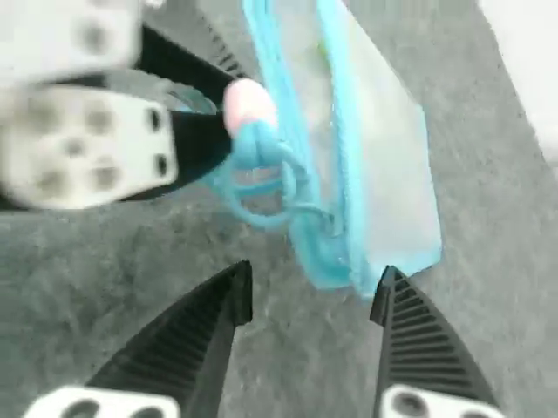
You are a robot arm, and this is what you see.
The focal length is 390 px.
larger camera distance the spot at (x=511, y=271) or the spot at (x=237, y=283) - The spot at (x=511, y=271)
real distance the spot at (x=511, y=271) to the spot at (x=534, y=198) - 3.2 in
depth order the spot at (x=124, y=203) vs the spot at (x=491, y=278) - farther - The spot at (x=491, y=278)
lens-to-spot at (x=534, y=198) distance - 14.2 in
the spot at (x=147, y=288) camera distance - 8.3 in
